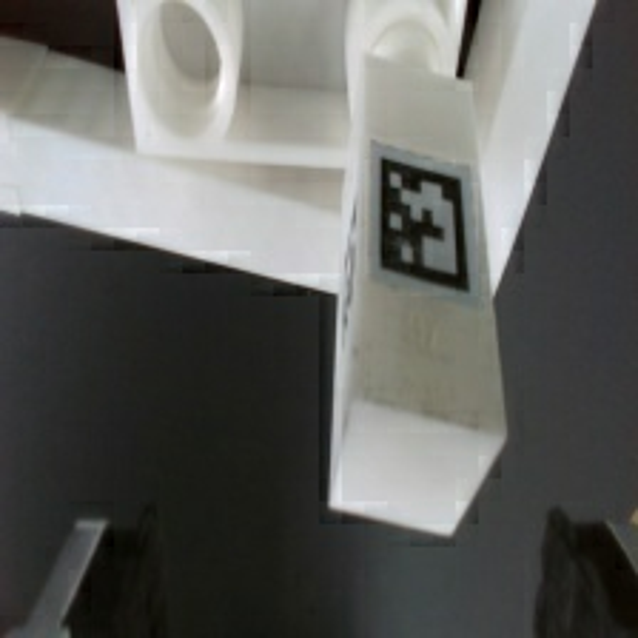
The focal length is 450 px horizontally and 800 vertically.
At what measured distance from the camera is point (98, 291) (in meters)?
0.204

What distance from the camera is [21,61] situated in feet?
0.496

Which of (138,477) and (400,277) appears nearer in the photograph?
(400,277)

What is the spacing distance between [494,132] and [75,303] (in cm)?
18.1

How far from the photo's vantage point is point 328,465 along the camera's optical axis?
0.255 meters

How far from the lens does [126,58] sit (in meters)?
0.138

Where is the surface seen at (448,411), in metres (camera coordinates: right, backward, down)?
(0.024, -0.088, 0.011)

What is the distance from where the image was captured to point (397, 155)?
11.1 cm

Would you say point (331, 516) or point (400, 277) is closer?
point (400, 277)

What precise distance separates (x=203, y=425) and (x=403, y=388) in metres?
0.172

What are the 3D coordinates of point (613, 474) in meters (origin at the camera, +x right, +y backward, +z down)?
(0.173, -0.269, 0.054)

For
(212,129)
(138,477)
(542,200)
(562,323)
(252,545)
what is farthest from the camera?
(252,545)

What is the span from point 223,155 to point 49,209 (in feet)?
0.202

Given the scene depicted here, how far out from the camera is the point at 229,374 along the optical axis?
226 millimetres

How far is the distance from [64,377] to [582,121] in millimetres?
244

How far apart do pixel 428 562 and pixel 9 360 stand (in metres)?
0.246

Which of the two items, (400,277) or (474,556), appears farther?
(474,556)

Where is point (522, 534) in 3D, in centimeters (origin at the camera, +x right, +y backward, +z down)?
(12.7, -28.7, 7.9)

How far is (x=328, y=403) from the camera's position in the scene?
23.6cm

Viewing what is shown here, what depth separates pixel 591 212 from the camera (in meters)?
0.200

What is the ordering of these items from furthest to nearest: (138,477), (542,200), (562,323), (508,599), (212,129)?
(508,599)
(138,477)
(562,323)
(542,200)
(212,129)

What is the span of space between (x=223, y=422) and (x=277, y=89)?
0.114m

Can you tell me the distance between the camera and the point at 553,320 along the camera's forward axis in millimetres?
222
